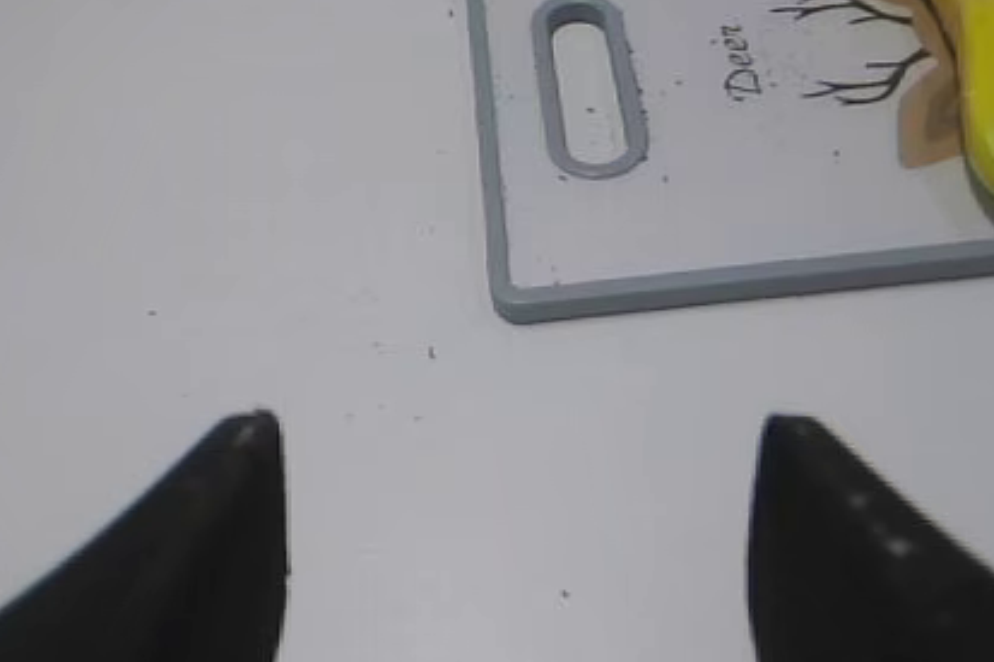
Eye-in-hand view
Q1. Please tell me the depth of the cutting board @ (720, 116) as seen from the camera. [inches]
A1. 18.6 inches

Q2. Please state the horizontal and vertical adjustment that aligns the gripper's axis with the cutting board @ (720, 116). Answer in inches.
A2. Right: 3.4 inches, down: 2.7 inches

